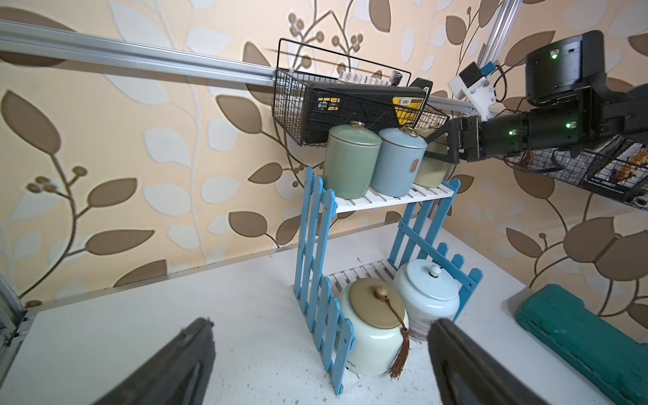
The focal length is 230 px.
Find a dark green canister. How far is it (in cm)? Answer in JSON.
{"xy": [354, 144], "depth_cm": 30.7}
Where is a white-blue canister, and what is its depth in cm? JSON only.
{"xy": [403, 146], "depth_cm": 34.1}
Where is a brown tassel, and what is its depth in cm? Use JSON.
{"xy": [397, 367], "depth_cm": 37.8}
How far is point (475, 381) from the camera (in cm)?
6.9
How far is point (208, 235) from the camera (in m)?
0.544
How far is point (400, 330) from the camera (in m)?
0.365
